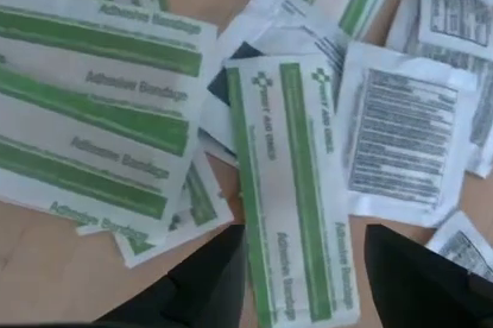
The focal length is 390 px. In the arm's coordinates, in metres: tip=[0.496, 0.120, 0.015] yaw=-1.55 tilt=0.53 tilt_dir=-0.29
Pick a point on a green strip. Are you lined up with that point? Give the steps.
Green strip: pixel (301, 190)
Where the gripper would land: (297, 235)
Error right in the picture: about 0.000 m
Error up in the picture: about 0.014 m
Picture right, in the arm's axes = (cos(yaw), sin(yaw)) = (cos(-1.55), sin(-1.55)) = (0.021, -1.000)
Picture up, in the arm's axes = (-sin(yaw), cos(yaw)) = (1.000, 0.021)
Move = error right * picture right + error up * picture up = 0.000 * (0.021, -1.000) + 0.014 * (1.000, 0.021) = (0.014, 0.000) m
New position = tip + move = (0.496, 0.120) + (0.014, 0.000) = (0.510, 0.120) m
Distance to move = sqrt(0.014^2 + 0.000^2) = 0.014 m
Lined up (within 0.02 m)? 0.014 < 0.02, so yes
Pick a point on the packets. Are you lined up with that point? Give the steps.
Packets: pixel (184, 137)
Where the gripper would land: (297, 235)
Error right in the picture: about -0.036 m
Error up in the picture: about 0.030 m
Picture right, in the arm's axes = (cos(yaw), sin(yaw)) = (cos(-1.55), sin(-1.55)) = (0.021, -1.000)
Picture up, in the arm's axes = (-sin(yaw), cos(yaw)) = (1.000, 0.021)
Move = error right * picture right + error up * picture up = -0.036 * (0.021, -1.000) + 0.030 * (1.000, 0.021) = (0.029, 0.037) m
New position = tip + move = (0.496, 0.120) + (0.029, 0.037) = (0.525, 0.157) m
Distance to move = sqrt(0.029^2 + 0.037^2) = 0.047 m
Lined up (within 0.02 m)? 0.047 >= 0.02, so no
